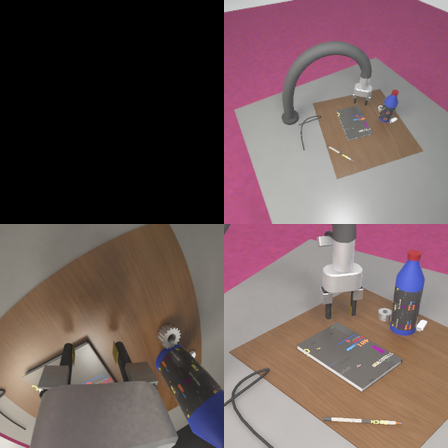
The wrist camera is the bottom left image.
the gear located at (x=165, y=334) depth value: 19 centimetres
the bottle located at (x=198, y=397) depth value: 13 centimetres
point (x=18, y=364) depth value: 19 centimetres
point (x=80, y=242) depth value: 13 centimetres
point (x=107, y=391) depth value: 7 centimetres
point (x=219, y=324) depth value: 24 centimetres
